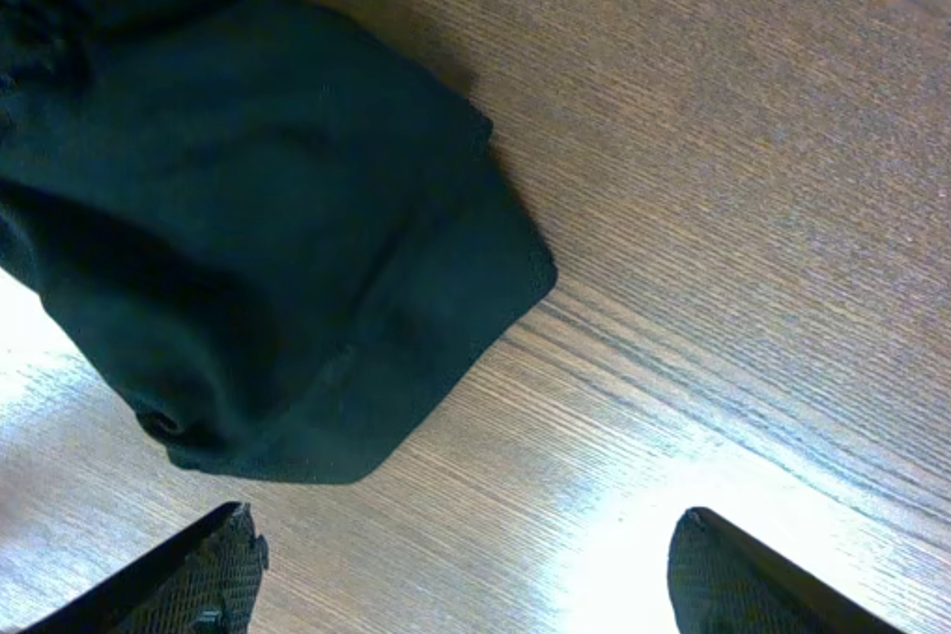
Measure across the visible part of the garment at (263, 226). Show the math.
Actual span ≈ 19.0 cm
Edges: (77, 43), (440, 399)
Apparent span = √((440 - 77)² + (399 - 43)²) = 508 px
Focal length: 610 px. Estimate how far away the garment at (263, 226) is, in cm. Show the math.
Distance from the camera = focal length · actual span / apparent span = 610 · 19.0 / 508 = 22.8 cm
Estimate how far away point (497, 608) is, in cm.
29.0
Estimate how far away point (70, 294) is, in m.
0.234
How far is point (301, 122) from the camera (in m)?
0.228
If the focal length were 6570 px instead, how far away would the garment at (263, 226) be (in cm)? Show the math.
Distance from the camera = focal length · actual span / apparent span = 6570 · 19.0 / 508 = 245.7 cm
